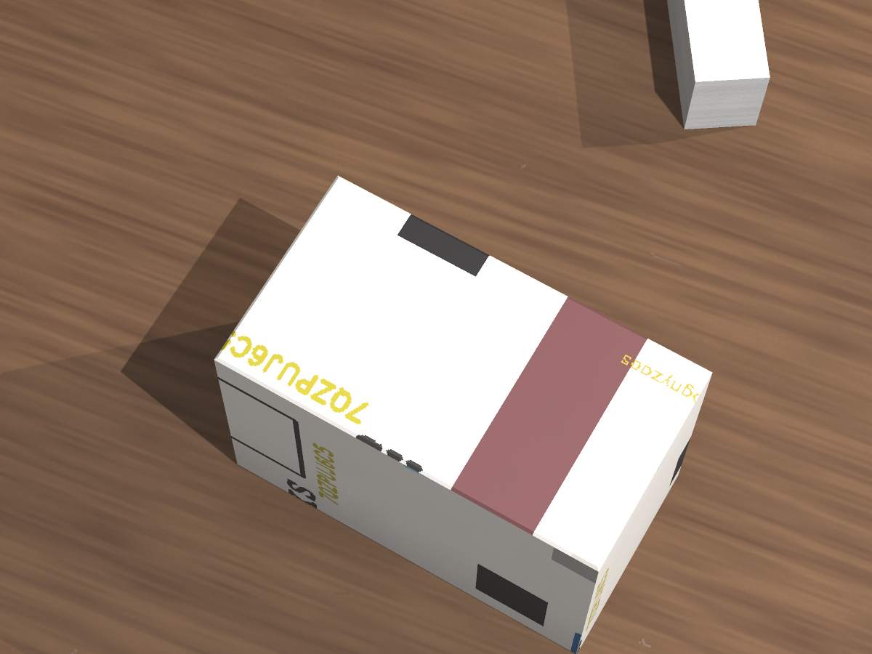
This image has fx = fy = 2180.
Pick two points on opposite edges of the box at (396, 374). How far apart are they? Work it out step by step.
True size ≈ 13.1 cm
Opposite edges: (256, 296), (653, 518)
Size in pixels = √((653 − 256)² + (518 − 296)²) = 455 px
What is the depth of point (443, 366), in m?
0.571
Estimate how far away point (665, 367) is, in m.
0.571
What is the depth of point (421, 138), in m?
0.691
